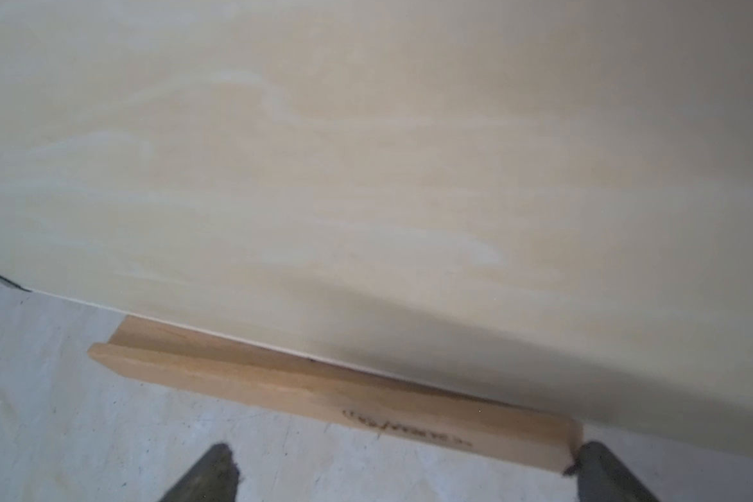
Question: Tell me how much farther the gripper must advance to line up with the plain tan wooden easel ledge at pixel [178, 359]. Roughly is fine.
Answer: 7 cm

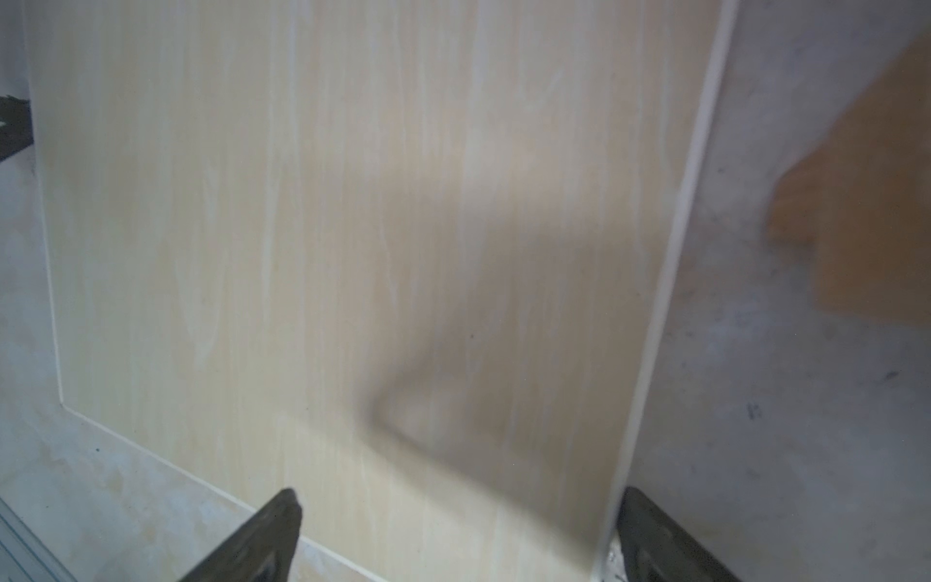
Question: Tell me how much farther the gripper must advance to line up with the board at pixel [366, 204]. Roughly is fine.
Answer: 5 cm

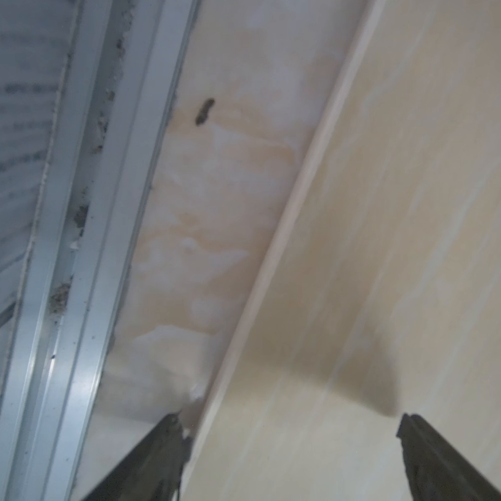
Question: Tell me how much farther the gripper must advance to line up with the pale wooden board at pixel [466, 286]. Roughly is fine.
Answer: 2 cm

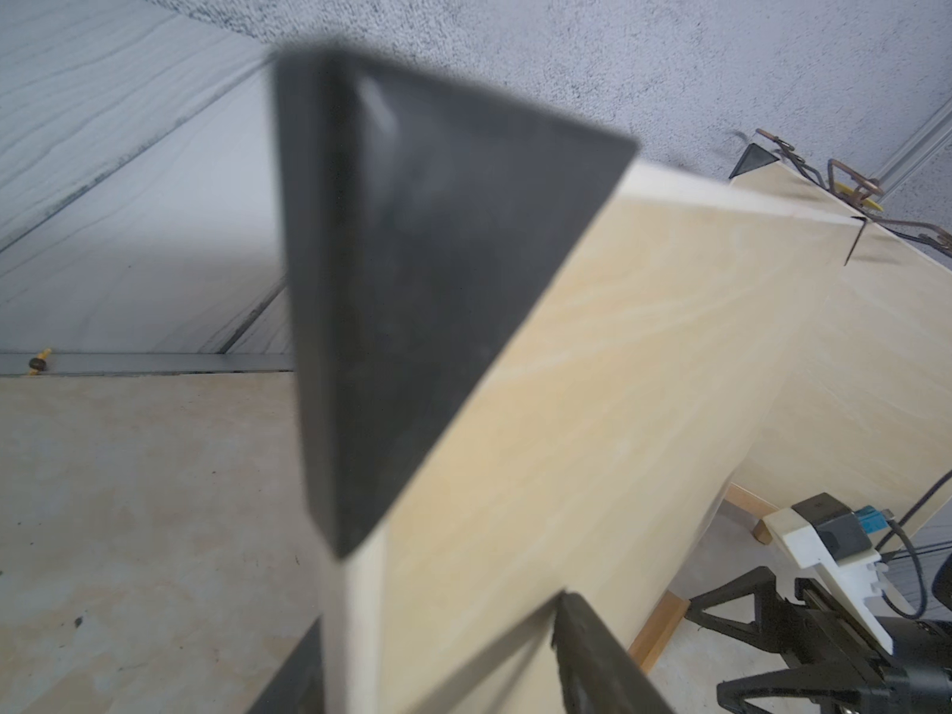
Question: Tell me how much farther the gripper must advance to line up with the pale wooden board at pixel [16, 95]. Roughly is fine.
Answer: 19 cm

